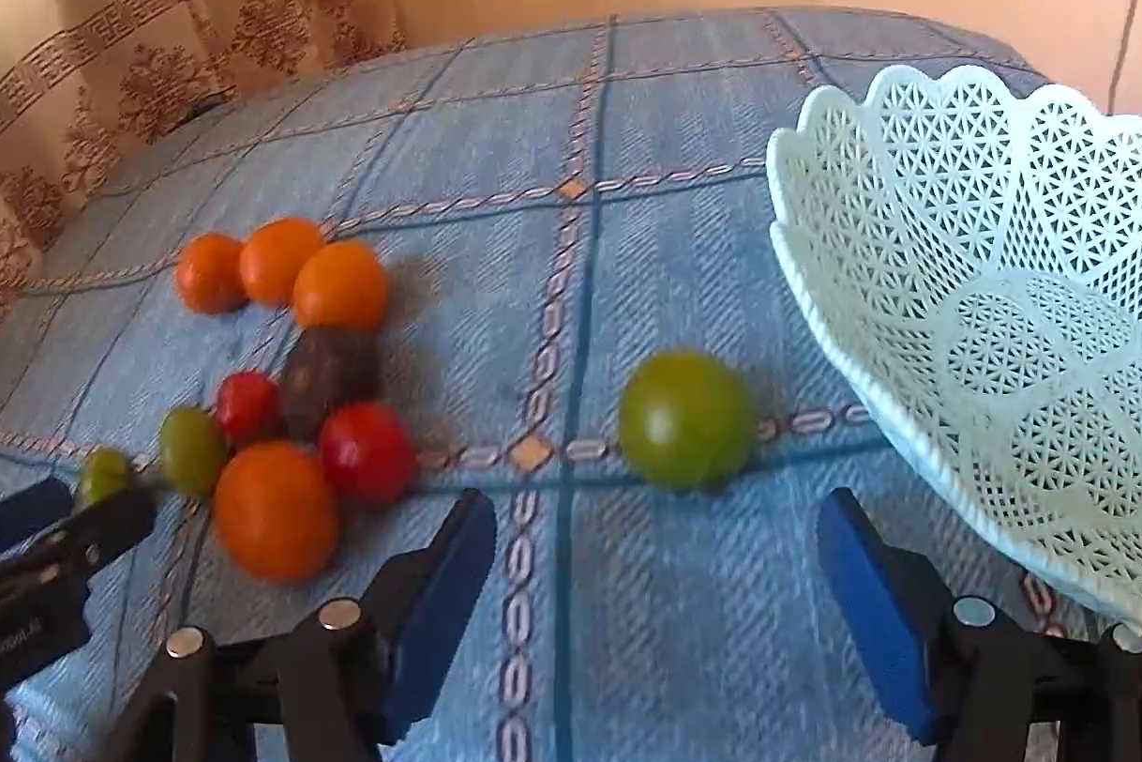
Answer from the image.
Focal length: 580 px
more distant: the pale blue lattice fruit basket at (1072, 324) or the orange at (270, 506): pale blue lattice fruit basket
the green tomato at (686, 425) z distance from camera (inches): 5
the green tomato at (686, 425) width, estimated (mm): 32
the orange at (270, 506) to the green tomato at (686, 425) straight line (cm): 11
